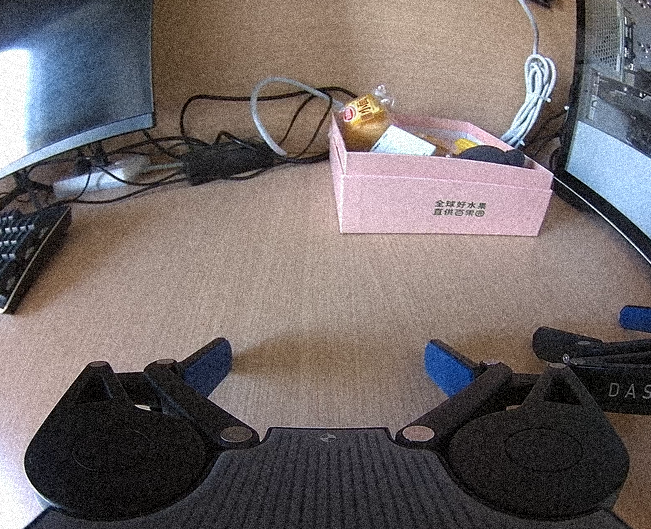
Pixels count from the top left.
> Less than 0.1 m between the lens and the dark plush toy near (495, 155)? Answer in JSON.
{"estimate": false}
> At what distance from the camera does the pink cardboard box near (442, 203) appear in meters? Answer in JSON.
{"estimate_m": 0.238}
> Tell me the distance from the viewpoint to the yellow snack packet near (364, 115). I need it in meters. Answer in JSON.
{"estimate_m": 0.300}
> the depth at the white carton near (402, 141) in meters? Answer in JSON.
{"estimate_m": 0.261}
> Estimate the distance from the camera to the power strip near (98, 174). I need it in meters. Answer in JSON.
{"estimate_m": 0.357}
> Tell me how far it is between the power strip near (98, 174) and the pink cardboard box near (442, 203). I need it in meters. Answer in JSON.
{"estimate_m": 0.458}
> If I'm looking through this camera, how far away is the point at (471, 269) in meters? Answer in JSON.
{"estimate_m": 0.219}
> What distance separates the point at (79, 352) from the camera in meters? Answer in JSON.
{"estimate_m": 0.150}
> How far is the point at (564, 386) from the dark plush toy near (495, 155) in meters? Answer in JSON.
{"estimate_m": 0.241}
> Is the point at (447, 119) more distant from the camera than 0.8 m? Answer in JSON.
{"estimate": false}
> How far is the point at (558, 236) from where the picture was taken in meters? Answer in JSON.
{"estimate_m": 0.264}
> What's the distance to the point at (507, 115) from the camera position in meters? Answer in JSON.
{"estimate_m": 0.383}
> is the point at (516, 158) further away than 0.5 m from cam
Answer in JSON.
{"estimate": false}
